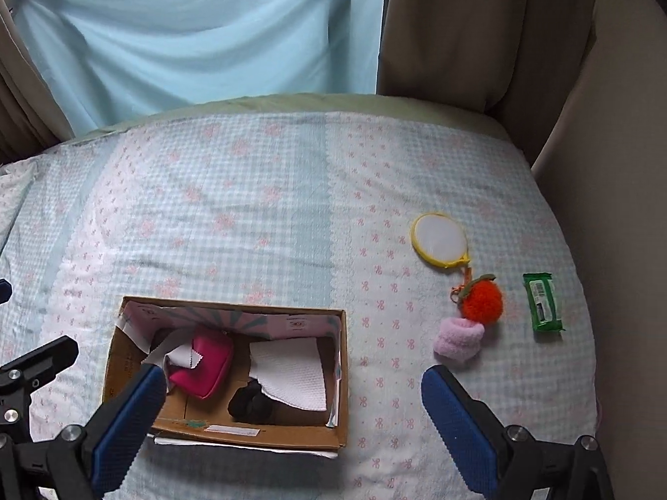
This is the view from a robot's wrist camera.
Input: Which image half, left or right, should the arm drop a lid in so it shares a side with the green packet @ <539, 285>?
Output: right
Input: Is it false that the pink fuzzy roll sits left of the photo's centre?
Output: yes
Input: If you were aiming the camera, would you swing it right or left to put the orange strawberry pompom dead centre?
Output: right
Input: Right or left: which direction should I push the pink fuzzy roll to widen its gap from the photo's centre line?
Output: right
